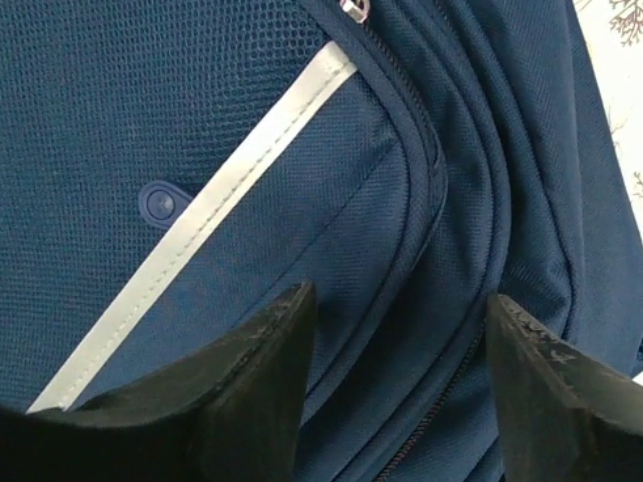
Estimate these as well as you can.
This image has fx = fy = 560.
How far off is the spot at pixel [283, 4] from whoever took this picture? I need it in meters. 0.137 meters
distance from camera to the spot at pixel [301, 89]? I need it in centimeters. 13.8 centimeters
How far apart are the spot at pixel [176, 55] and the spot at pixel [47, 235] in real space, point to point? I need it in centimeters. 7.5 centimeters
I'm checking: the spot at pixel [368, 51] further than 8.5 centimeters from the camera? yep
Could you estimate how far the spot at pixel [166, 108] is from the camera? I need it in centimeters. 16.0 centimeters
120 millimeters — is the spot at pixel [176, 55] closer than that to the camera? nope
